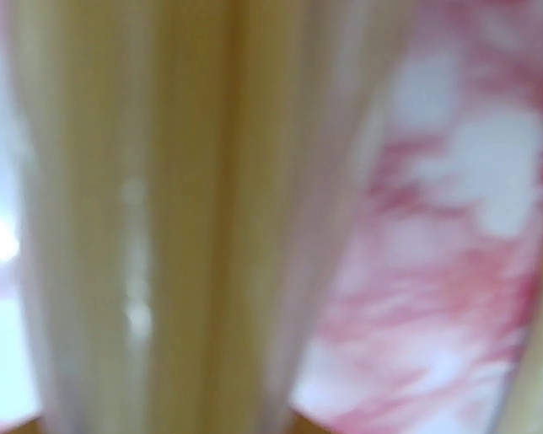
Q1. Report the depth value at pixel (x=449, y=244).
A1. 17.1 cm

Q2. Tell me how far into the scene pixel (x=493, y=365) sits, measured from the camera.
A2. 20.0 cm

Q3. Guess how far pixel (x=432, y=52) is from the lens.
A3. 14.7 cm

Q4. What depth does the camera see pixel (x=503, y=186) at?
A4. 17.0 cm

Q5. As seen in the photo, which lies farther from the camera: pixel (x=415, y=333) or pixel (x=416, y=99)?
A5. Pixel (x=415, y=333)

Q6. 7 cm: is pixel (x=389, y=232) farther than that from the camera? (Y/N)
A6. Y

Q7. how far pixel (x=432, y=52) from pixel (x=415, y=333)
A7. 8.9 cm

